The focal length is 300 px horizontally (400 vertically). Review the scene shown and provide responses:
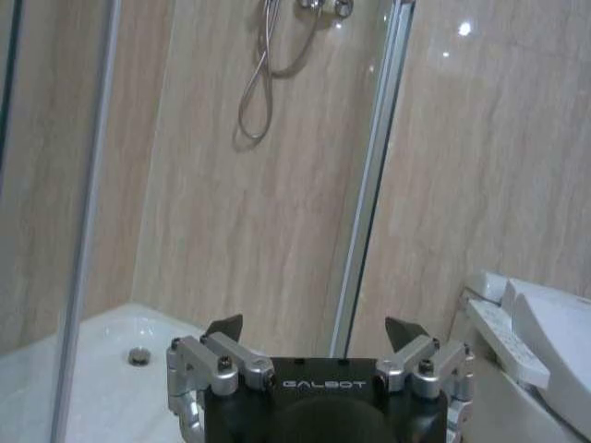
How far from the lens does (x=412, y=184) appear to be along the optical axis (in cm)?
116.4

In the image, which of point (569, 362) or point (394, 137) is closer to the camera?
point (569, 362)

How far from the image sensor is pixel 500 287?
3.081ft

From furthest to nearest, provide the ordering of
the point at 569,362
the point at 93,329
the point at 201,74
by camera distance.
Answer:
the point at 201,74, the point at 93,329, the point at 569,362

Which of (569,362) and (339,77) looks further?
(339,77)

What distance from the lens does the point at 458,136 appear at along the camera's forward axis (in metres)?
1.147

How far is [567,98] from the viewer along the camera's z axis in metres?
1.110

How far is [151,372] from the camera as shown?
1032 mm

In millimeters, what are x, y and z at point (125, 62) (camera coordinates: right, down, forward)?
(-608, -416, 1045)

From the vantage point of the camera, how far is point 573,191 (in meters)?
1.110

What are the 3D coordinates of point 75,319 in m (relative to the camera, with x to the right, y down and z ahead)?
(-0.348, 0.114, 0.463)

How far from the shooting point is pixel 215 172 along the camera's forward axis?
124.1cm

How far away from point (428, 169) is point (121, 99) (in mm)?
1143

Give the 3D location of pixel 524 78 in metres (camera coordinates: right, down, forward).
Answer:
(0.842, -0.400, 1.124)

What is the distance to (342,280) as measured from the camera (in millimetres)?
740

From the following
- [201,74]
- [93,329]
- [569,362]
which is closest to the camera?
[569,362]

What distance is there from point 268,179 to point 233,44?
44.0cm

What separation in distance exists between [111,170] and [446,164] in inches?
48.72

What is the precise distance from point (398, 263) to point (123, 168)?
108.4 centimetres

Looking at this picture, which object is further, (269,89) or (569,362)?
(269,89)

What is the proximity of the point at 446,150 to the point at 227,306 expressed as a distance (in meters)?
0.984

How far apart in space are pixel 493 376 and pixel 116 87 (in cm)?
134.9

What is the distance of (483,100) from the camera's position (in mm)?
1139
